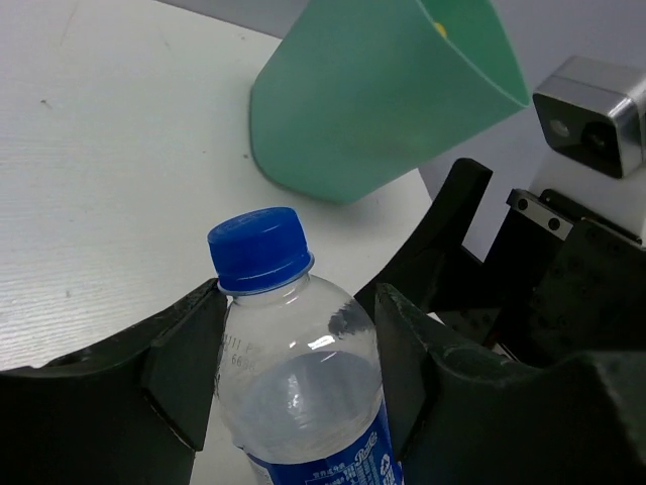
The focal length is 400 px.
distance camera the blue cap at (x=259, y=248)
Use m. Format: JSON
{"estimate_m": 0.12}

How far does the camera sit from pixel (x=327, y=52) (m)? Format: JSON
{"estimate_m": 0.38}

If I drew a straight line from pixel (x=385, y=221) to the blue cap at (x=259, y=248), how long would it be (m)? Format: JSON
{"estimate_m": 0.51}

Give an estimate of the distance between pixel (x=393, y=307) and pixel (x=615, y=388). Use m. Format: JSON
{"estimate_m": 0.08}

